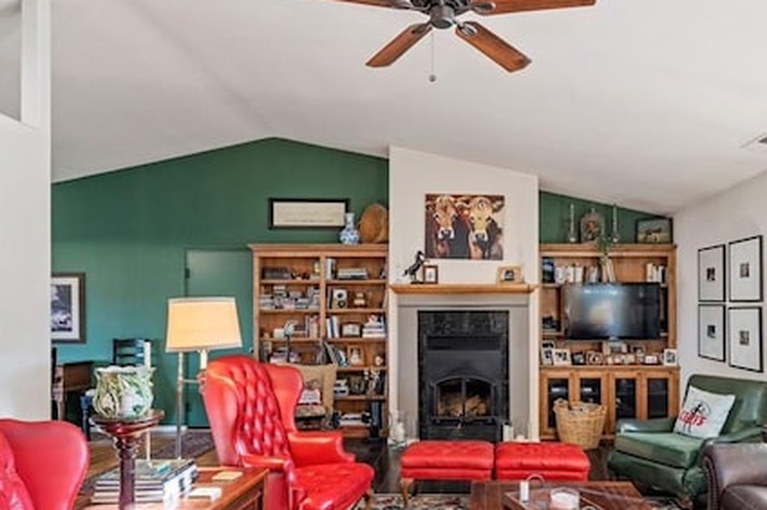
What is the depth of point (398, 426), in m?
6.074
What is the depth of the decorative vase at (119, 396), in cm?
212.1
